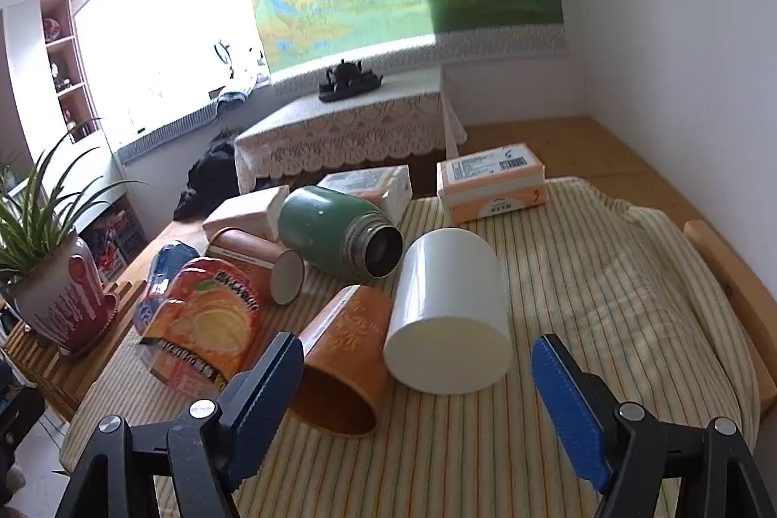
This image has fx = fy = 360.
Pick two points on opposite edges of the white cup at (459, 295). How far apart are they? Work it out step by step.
Physical size ≈ 11.1 cm
Endpoints: (438, 393), (473, 233)
Size in pixels = sqrt((473 - 438)^2 + (393 - 233)^2) = 164 px
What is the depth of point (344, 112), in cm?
101.5
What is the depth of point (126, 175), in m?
1.965
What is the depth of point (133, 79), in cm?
206.6
